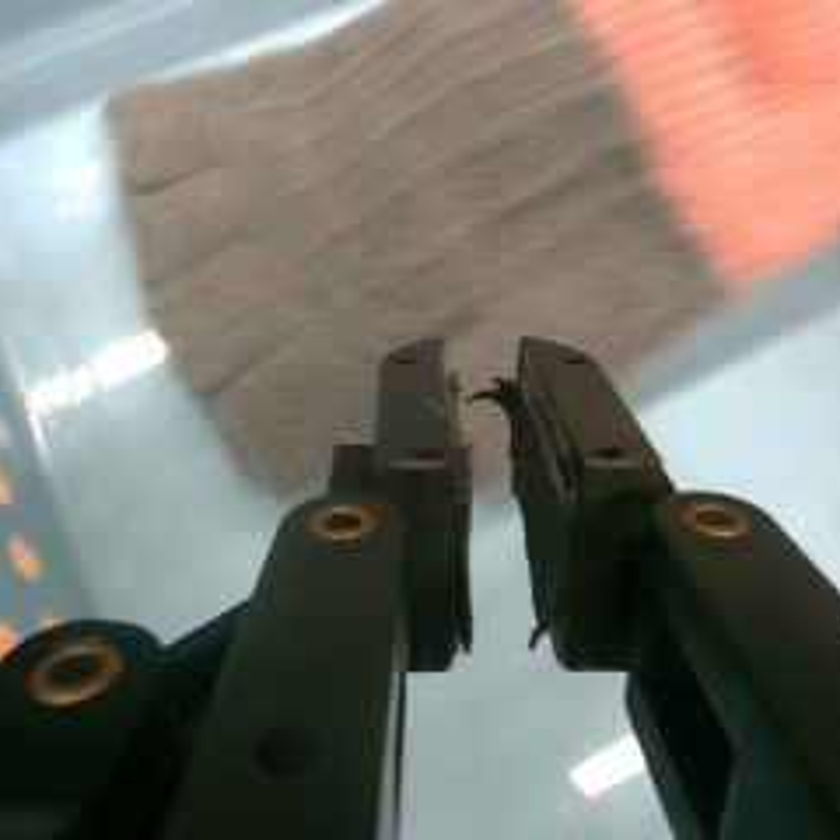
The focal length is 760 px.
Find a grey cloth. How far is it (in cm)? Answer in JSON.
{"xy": [390, 197], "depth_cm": 17.3}
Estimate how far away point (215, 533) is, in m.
0.16
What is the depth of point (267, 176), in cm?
17.7
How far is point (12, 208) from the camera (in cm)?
17.3
